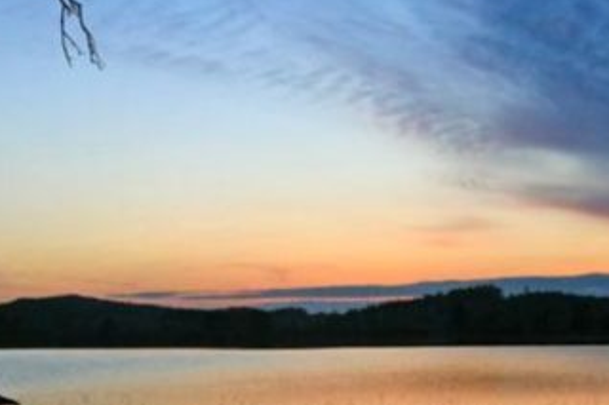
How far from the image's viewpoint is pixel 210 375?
61522mm

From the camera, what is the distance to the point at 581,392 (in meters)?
41.8

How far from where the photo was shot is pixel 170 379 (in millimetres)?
56597

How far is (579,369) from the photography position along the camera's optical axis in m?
61.3

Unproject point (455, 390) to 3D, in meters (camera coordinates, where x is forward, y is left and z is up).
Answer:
(44.71, -7.24, -9.03)

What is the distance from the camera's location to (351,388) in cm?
4737

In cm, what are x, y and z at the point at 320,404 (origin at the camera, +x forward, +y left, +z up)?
(3795, -65, -821)

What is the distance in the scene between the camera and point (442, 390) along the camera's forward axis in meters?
44.7

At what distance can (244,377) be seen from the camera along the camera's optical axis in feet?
194

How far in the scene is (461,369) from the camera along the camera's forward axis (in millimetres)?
65512

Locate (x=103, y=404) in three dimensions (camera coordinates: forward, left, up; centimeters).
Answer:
(3788, 816, -820)

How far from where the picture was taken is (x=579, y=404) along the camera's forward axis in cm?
3601
